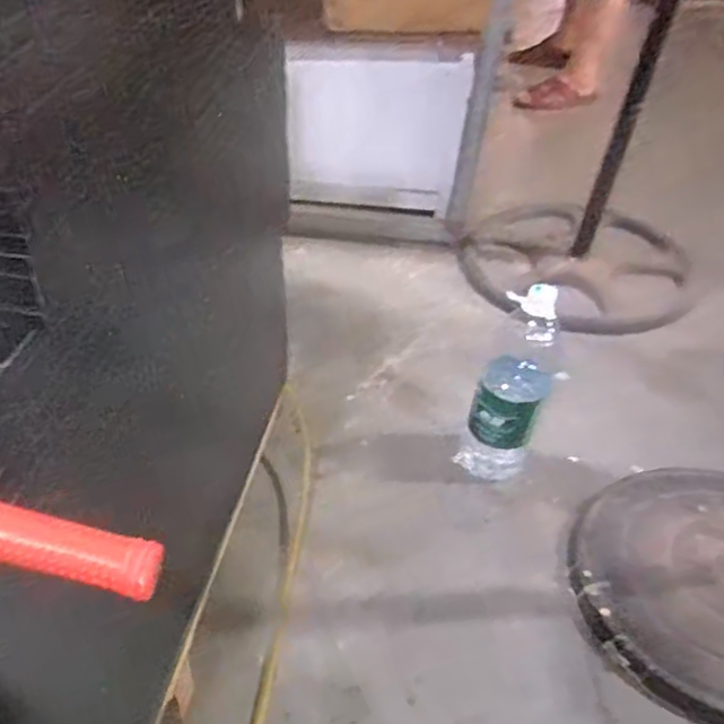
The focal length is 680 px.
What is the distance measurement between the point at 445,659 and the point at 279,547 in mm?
288

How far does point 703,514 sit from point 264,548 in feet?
2.176

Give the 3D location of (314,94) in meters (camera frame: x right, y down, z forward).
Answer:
(-0.141, -0.692, 1.948)

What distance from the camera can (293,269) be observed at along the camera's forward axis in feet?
5.519

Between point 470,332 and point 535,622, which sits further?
point 470,332

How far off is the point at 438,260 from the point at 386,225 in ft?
0.791

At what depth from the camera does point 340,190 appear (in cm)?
202.1

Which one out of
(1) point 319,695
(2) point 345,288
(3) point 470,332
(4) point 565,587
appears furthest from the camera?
(2) point 345,288

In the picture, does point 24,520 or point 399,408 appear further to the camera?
point 399,408

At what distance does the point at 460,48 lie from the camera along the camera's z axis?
1.654 m

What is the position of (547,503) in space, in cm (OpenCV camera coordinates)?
(30.1, 24.0, 116.5)

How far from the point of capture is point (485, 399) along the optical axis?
1104mm

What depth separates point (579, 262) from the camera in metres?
1.811

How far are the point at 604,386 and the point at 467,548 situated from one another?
1.699ft

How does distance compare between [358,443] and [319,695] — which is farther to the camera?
[358,443]

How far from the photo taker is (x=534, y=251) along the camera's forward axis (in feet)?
6.062

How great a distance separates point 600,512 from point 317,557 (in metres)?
0.450

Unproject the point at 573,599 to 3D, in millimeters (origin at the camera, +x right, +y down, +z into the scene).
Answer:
(303, 348, 1003)

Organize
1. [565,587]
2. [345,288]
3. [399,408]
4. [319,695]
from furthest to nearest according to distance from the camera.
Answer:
[345,288], [399,408], [565,587], [319,695]

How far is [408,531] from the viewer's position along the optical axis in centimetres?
109.1

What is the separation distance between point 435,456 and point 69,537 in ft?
3.253

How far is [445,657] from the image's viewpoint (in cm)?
93.0

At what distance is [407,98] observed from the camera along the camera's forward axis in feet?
5.883
